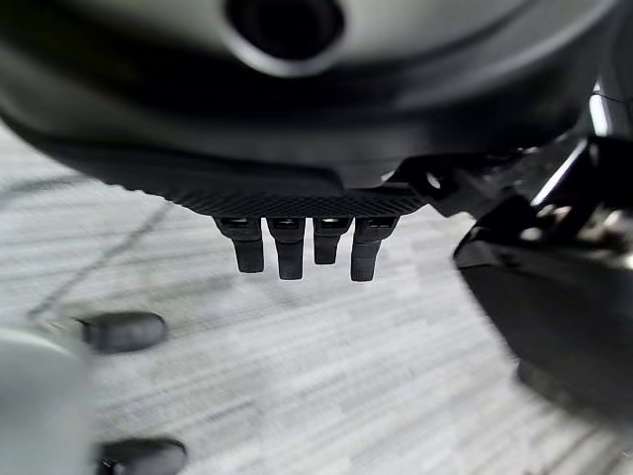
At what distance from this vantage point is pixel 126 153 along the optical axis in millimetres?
58

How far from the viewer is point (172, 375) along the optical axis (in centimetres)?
53.5

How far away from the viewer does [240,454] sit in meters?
0.57

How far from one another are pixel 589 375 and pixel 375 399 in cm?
72.9

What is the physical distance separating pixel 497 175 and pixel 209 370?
2.015 feet

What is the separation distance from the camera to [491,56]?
1.85 inches

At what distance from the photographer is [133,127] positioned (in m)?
0.05

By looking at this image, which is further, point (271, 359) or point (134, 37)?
point (271, 359)

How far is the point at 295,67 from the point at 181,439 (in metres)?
0.65

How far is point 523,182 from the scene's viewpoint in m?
0.06

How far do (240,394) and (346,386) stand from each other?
238 mm

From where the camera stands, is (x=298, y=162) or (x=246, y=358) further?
(x=246, y=358)

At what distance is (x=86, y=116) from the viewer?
0.168ft

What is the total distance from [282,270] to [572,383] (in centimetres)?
17.3

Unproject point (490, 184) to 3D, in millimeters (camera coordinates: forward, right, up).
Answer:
(65, 34, 14)

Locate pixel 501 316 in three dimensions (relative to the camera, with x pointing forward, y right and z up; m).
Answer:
(0.073, 0.041, -0.016)

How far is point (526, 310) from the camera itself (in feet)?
0.23

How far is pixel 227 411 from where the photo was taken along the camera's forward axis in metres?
0.57

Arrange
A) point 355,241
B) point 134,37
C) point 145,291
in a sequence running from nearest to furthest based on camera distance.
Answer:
point 134,37, point 355,241, point 145,291

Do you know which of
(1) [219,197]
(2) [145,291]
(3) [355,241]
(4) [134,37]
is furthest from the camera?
(2) [145,291]

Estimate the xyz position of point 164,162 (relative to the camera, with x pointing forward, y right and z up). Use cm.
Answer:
(6.1, -3.4, 1.8)

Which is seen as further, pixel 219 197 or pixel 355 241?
pixel 355 241

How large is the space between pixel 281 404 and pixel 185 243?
1.226 ft
